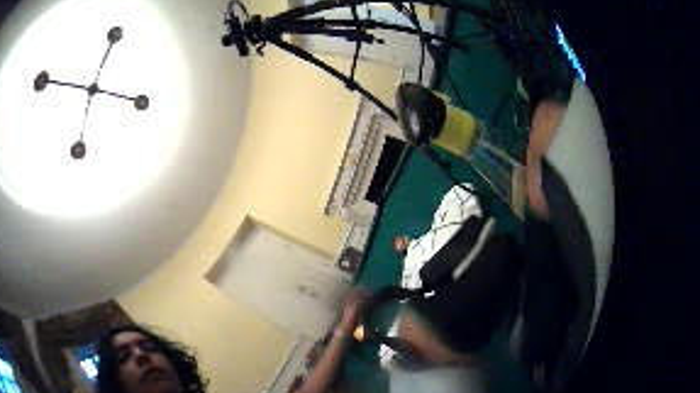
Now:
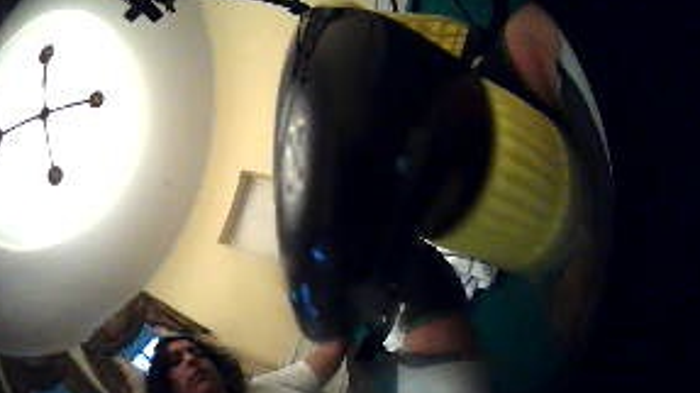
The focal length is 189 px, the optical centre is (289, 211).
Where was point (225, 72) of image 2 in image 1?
[258, 123]
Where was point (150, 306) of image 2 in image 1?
[115, 315]
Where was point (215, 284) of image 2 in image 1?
[189, 317]
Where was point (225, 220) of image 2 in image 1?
[216, 258]
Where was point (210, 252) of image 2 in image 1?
[192, 284]
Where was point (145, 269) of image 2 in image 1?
[126, 279]
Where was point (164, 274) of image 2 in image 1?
[139, 292]
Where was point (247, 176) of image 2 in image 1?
[250, 223]
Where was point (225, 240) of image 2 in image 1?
[210, 277]
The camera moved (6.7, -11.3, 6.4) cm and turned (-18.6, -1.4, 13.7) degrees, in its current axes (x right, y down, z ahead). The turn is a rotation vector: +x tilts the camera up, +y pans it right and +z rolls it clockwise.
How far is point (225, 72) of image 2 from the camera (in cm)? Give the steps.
Match in image 1: (258, 123)
Lens distortion: too large to triangulate
Depth by eye ≈ 292.4 cm
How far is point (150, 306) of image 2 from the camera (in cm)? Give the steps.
Match in image 1: (115, 315)
Lens distortion: too large to triangulate
Depth by eye ≈ 236.9 cm
